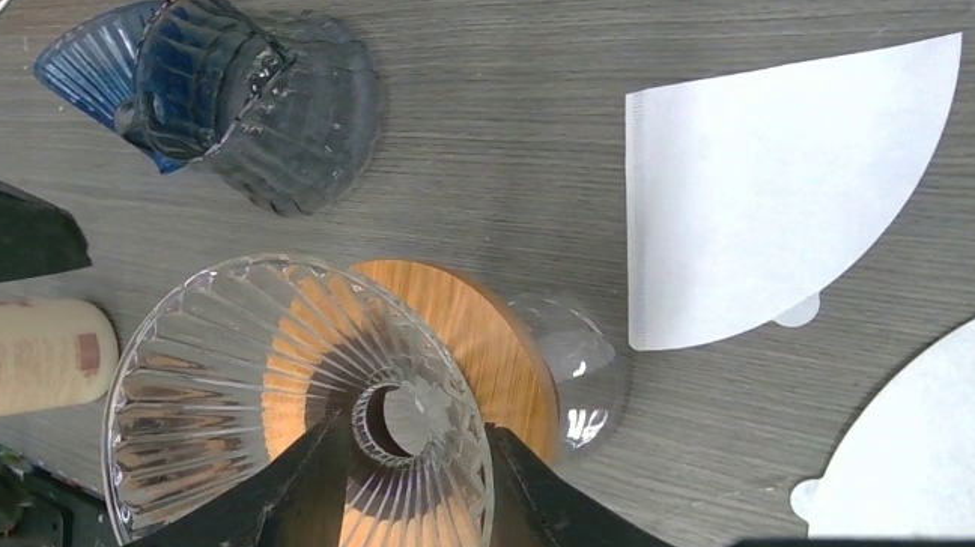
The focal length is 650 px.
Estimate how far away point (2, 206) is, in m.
0.149
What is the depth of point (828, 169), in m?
0.259
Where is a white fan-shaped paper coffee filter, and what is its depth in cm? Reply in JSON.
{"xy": [778, 154], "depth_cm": 26.7}
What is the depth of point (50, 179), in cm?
50.0
